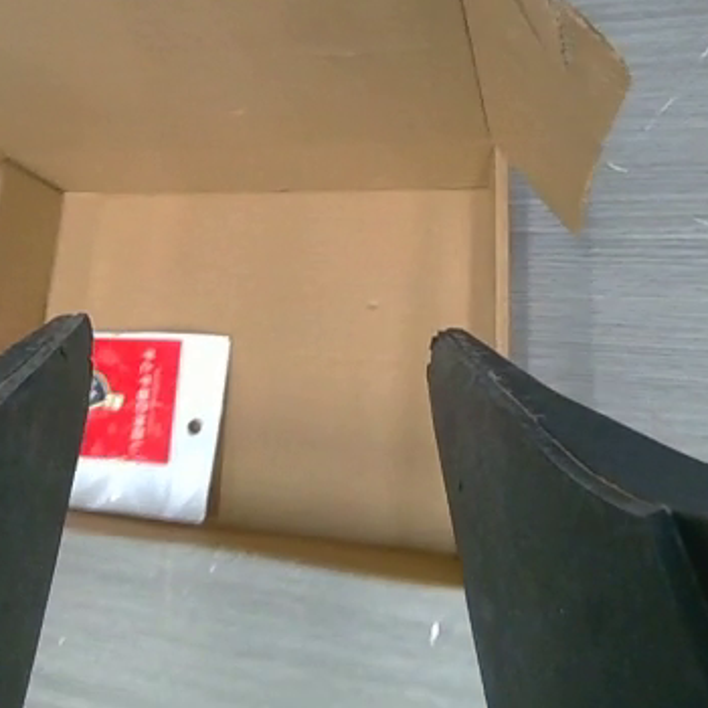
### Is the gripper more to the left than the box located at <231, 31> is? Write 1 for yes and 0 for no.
0

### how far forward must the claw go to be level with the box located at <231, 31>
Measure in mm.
127 millimeters

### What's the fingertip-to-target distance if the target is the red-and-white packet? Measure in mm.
283 millimeters

